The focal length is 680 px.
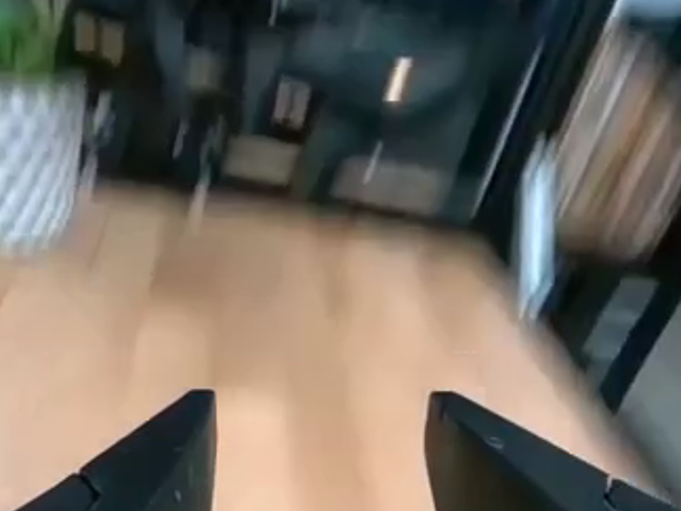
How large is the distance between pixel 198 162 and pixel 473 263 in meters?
0.311

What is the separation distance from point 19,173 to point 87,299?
0.101 meters

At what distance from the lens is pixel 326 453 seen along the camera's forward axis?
398 millimetres

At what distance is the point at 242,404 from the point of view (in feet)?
1.360

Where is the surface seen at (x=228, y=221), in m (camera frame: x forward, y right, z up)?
(0.666, -0.112, 0.033)

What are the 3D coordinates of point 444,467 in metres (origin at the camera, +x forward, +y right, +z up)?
(0.096, 0.014, -0.030)

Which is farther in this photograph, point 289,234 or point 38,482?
point 289,234

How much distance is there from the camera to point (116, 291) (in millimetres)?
490

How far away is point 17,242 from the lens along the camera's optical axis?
1.598 ft

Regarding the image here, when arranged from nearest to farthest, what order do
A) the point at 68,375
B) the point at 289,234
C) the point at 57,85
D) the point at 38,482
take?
the point at 38,482, the point at 68,375, the point at 57,85, the point at 289,234

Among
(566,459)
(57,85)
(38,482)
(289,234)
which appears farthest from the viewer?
(289,234)

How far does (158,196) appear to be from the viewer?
0.671 meters

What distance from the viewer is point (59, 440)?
0.339 m

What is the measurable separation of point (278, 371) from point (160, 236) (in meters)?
0.201

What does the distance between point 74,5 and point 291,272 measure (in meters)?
0.275

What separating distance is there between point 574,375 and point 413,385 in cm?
16.7

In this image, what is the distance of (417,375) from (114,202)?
1.072ft

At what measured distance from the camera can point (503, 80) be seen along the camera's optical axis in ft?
2.311

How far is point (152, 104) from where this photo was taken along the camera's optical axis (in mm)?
457

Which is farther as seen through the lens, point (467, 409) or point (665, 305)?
point (665, 305)

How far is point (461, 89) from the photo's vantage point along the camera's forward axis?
2.325 feet

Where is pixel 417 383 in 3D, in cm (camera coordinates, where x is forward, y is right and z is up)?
(49.9, 5.4, -9.3)

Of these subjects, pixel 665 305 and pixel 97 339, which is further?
pixel 665 305
